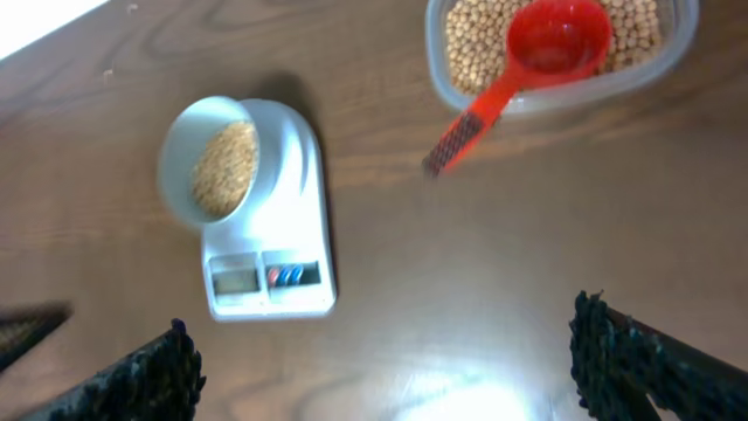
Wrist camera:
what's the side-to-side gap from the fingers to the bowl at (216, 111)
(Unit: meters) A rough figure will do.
Just about 0.15 meters left.

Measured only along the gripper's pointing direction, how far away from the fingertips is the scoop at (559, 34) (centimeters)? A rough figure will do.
22 centimeters forward.

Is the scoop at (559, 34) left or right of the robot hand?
It's right for the scoop at (559, 34).

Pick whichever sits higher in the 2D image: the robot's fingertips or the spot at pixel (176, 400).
In the 2D image, the robot's fingertips appear higher than the spot at pixel (176, 400).

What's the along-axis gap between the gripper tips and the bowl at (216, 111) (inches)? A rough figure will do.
Roughly 11 inches ahead of the tips.

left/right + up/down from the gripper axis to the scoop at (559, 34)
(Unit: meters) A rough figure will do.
You'd move 0.13 meters right and 0.07 meters up.

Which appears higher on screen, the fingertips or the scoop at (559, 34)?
The scoop at (559, 34) is higher in the 2D image.

